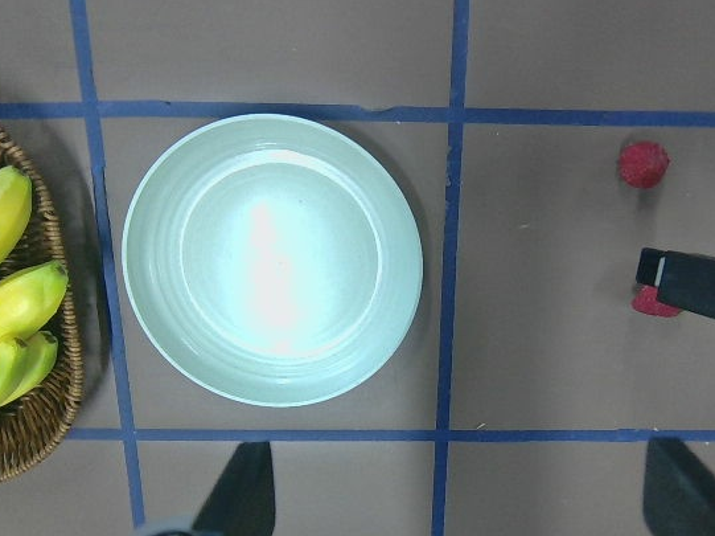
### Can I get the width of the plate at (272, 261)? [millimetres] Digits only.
196

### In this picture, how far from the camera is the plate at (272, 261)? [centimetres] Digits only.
42.3

